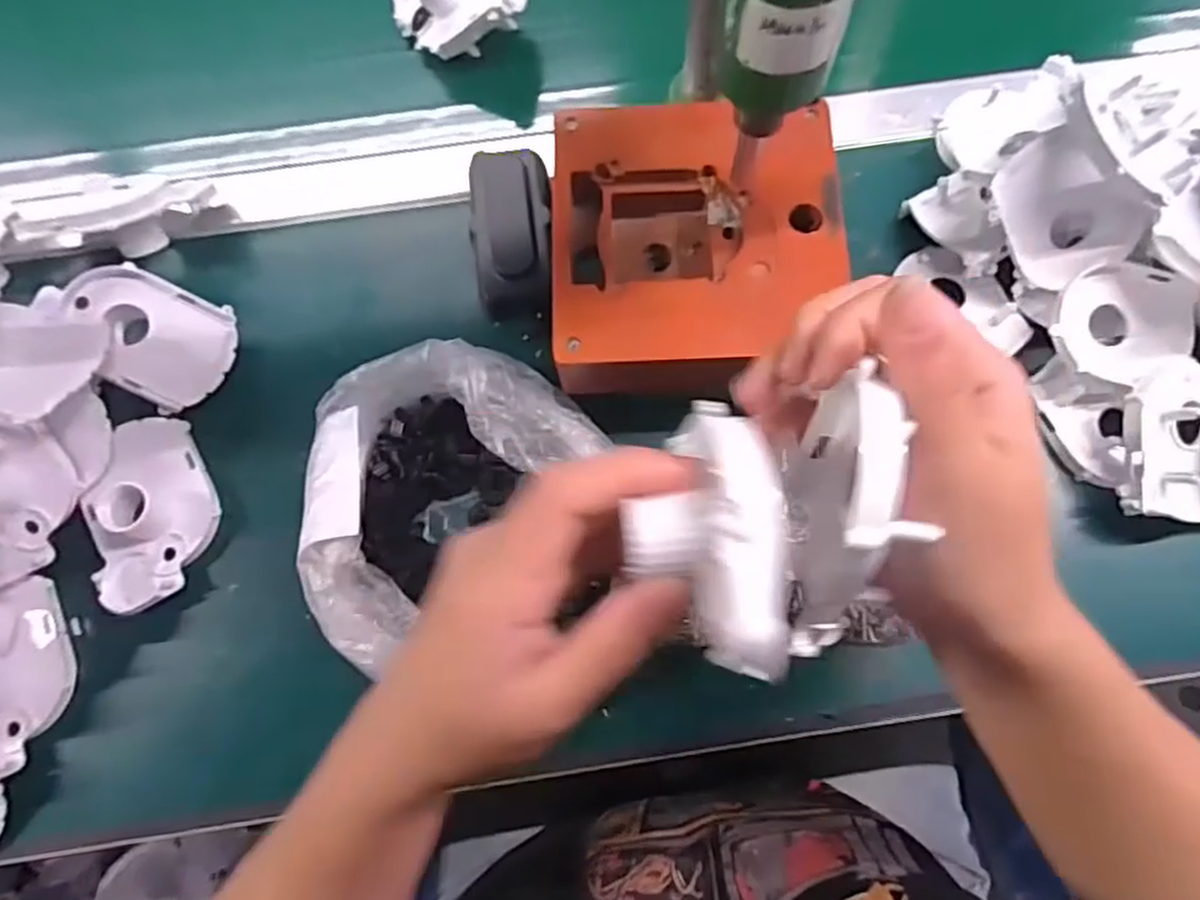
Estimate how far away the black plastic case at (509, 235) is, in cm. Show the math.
Opposite edges: (508, 151), (510, 319)
Physical span: about 10.3 cm
Span in the image = sqrt((510 - 508)^2 + (319 - 151)^2) = 168 px
Focal length: about 700 px
Distance = focal length * physical span / span in the image = 700 * 10.3 / 168 = 42.9 cm
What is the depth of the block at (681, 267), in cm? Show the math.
Opposite edges: (550, 250), (849, 250)
Physical span: about 16.1 cm
Span in the image = 849 - 550 = 299 px
Distance = focal length * physical span / span in the image = 700 * 16.1 / 299 = 37.7 cm
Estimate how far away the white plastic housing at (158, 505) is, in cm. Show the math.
Opposite edges: (143, 418), (142, 611)
Physical span: about 10.5 cm
Span in the image = sqrt((143 - 142)^2 + (611 - 418)^2) = 193 px
Distance = focal length * physical span / span in the image = 700 * 10.5 / 193 = 38.1 cm
